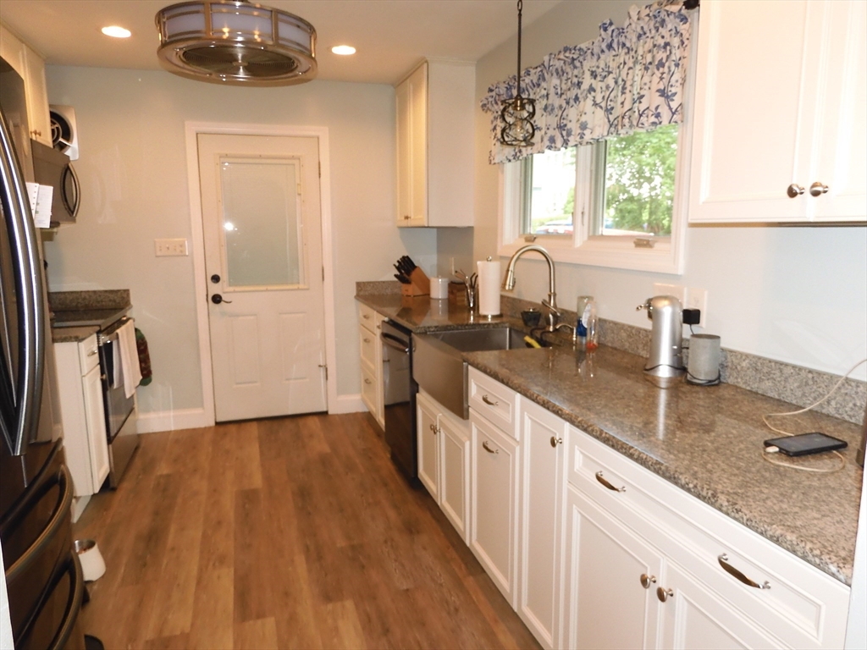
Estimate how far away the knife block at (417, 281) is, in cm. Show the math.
Edges: (415, 266), (415, 296)
True size ≈ 22.5 cm
Size in pixels = 296 − 266 = 30 px
Focal length ≈ 600 px
Depth = focal length × true size ÷ size in pixels = 600 × 22.5 ÷ 30 = 450.0 cm
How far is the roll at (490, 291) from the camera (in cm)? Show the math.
Edges: (488, 260), (488, 316)
True size ≈ 32.1 cm
Size in pixels = 316 − 260 = 56 px
Depth = focal length × true size ÷ size in pixels = 600 × 32.1 ÷ 56 = 343.9 cm
